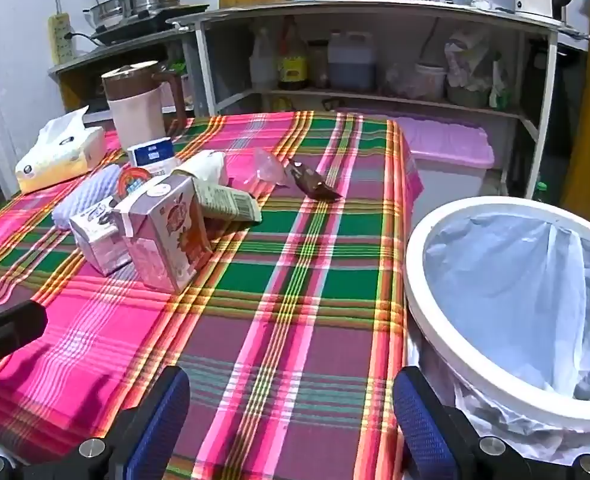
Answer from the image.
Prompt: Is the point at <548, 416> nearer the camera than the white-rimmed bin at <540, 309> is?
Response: Yes.

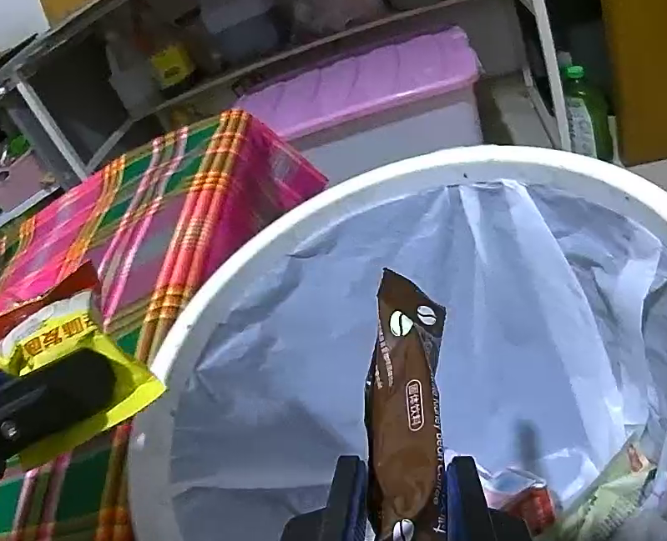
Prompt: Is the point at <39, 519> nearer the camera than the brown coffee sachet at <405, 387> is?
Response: No.

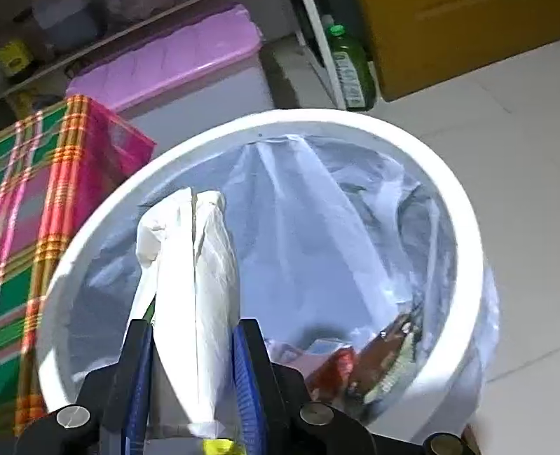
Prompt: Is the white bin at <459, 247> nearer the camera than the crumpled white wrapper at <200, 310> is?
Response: No.

